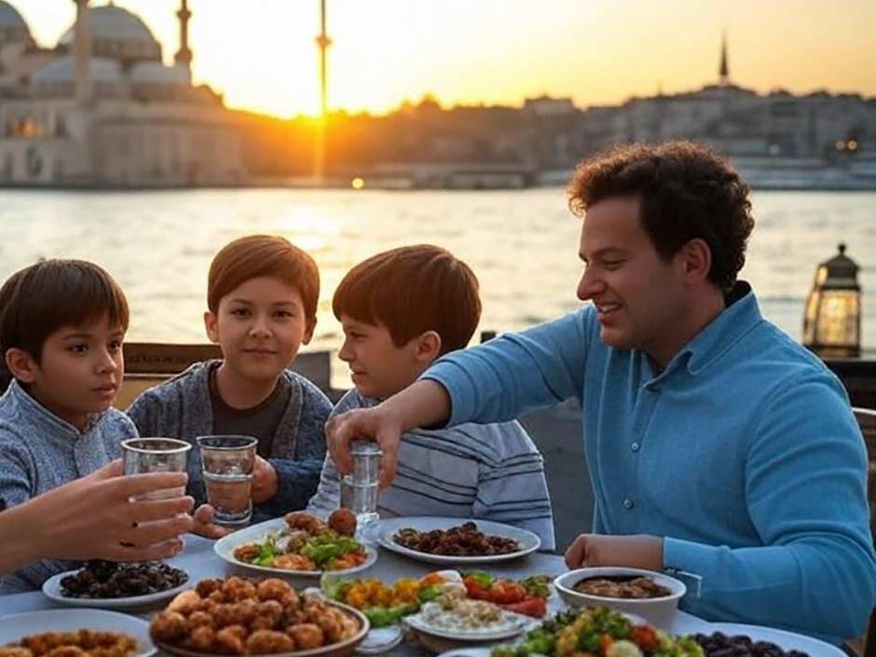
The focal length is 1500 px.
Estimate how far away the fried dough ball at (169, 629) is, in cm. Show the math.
Edges: (150, 628), (188, 628)
Actual size ≈ 3.4 cm
Size in the image = 188 - 150 = 38 px
Depth = focal length × actual size / size in the image = 1500 × 3.4 / 38 = 134.2 cm
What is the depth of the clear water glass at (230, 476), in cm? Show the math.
Edges: (228, 435), (228, 528)
Actual size ≈ 11.8 cm
Size in the image = 528 - 435 = 93 px
Depth = focal length × actual size / size in the image = 1500 × 11.8 / 93 = 190.3 cm
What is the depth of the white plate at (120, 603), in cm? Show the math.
Edges: (41, 592), (193, 586)
Actual size ≈ 16.6 cm
Size in the image = √((193 - 41)² + (592 - 586)²) = 152 px
Depth = focal length × actual size / size in the image = 1500 × 16.6 / 152 = 163.8 cm
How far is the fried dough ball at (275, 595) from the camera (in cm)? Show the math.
Edges: (256, 587), (299, 598)
Actual size ≈ 4.1 cm
Size in the image = √((299 - 256)² + (598 - 587)²) = 44 px
Depth = focal length × actual size / size in the image = 1500 × 4.1 / 44 = 139.8 cm
